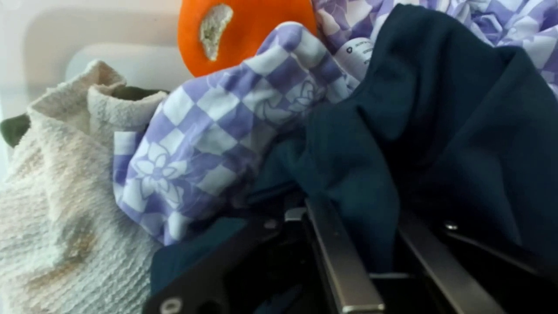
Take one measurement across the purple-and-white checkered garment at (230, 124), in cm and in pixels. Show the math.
True span ~ 13.1 cm
Opposite edges: (119, 207), (328, 52)
Span in pixels = sqrt((328 - 119)**2 + (207 - 52)**2) = 260 px
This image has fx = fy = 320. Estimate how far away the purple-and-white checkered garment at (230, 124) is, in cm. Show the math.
Distance = focal length * true span / span in pixels = 320 * 13.1 / 260 = 16.1 cm
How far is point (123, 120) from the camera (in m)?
0.170
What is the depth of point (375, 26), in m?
0.182
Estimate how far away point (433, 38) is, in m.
0.122
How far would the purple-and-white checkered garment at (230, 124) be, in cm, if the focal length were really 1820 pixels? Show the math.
Distance = focal length * true span / span in pixels = 1820 * 13.1 / 260 = 91.7 cm
